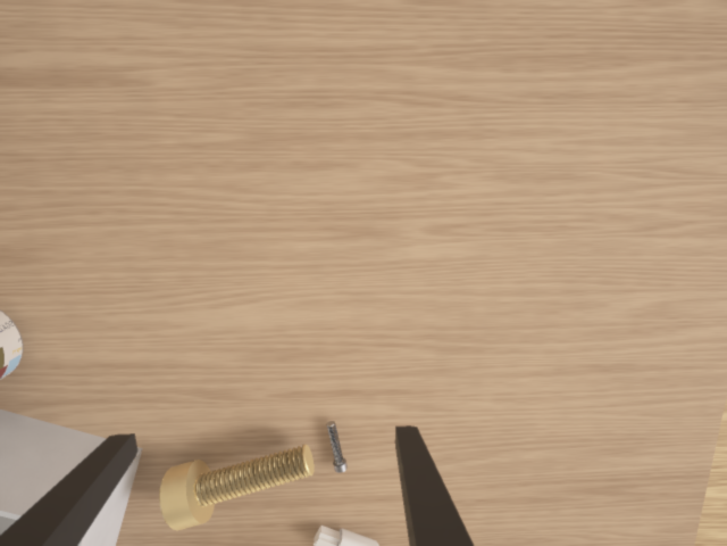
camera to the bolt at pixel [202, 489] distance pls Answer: 27.8 centimetres or so.
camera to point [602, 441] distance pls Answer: 31.1 centimetres or so.
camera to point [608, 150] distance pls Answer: 26.0 centimetres or so.
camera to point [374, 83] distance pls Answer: 24.6 centimetres or so.
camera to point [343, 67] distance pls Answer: 24.4 centimetres or so.
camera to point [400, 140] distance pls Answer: 25.4 centimetres or so.
